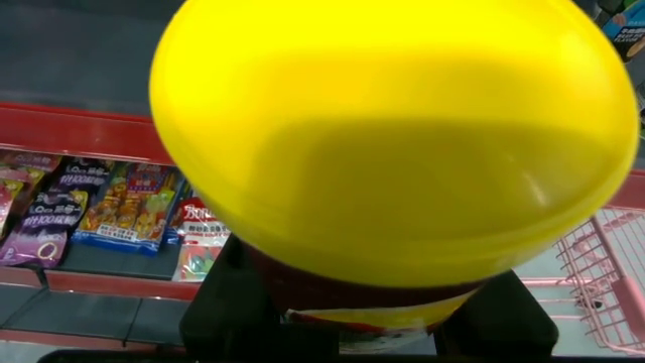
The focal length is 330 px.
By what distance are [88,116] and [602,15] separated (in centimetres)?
51.3

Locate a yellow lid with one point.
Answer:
(404, 131)

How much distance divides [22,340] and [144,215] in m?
0.63

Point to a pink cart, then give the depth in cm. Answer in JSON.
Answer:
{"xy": [605, 272], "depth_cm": 49.3}

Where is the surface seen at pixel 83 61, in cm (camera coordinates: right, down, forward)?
(-21.9, -11.4, 30.5)

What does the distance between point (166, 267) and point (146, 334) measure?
1.403 ft

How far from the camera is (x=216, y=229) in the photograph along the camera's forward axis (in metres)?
0.62

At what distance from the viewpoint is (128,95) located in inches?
11.04

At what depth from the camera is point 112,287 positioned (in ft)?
2.01

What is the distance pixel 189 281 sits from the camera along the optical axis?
59.9 cm

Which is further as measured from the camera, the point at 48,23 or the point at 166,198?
the point at 166,198

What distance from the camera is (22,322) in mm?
890

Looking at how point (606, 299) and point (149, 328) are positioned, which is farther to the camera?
point (149, 328)

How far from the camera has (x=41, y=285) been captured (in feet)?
2.03

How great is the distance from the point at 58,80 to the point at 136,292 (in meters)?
0.46

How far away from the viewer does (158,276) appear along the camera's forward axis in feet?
1.98

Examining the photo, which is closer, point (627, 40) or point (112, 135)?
point (112, 135)

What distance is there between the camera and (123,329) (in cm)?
89.9

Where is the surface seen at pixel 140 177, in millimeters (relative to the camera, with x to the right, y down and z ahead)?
(-369, -13, 680)
